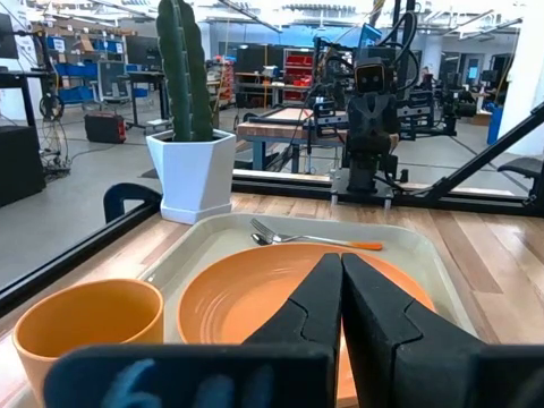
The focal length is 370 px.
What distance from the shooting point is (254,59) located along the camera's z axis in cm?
462.9

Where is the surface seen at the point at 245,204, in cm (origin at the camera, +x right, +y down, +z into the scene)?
(-5.0, 0.1, 73.2)

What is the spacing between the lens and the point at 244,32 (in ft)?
15.328

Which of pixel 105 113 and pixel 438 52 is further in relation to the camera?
pixel 105 113

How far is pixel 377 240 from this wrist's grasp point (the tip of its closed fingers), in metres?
0.473

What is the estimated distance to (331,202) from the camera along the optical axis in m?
0.744

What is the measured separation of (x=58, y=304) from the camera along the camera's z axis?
9.72 inches

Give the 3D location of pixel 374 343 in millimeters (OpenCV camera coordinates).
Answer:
(20, 27, 68)

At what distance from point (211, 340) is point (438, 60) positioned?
4861 millimetres

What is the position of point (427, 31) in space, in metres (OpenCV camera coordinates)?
(1.862, -2.068, 4.209)

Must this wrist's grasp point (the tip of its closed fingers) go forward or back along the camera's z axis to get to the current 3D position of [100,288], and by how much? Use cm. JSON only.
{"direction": "forward", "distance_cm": 15.4}

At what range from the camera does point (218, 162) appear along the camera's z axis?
0.609m

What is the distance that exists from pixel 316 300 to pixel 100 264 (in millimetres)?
496

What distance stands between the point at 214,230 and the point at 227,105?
448.8 centimetres

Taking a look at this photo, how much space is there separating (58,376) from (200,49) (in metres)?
0.629

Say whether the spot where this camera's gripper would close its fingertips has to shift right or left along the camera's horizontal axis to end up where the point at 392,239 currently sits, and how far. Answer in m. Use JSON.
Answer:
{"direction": "right", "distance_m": 0.166}

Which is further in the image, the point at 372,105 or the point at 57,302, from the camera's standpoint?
the point at 372,105

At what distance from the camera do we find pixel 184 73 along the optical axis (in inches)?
22.93

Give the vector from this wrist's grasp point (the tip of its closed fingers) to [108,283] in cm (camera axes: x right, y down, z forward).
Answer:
(-13.3, 3.5, 15.5)

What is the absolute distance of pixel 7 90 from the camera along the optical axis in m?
3.948

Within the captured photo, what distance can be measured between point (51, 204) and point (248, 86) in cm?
257.8

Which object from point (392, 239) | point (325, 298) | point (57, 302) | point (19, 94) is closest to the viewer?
point (325, 298)

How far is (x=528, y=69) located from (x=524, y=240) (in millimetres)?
3916

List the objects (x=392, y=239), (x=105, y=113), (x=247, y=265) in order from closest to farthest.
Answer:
1. (x=247, y=265)
2. (x=392, y=239)
3. (x=105, y=113)

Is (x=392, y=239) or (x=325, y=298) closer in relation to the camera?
(x=325, y=298)

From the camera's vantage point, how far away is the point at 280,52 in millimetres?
4584

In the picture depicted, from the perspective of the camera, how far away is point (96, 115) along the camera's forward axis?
5.304m
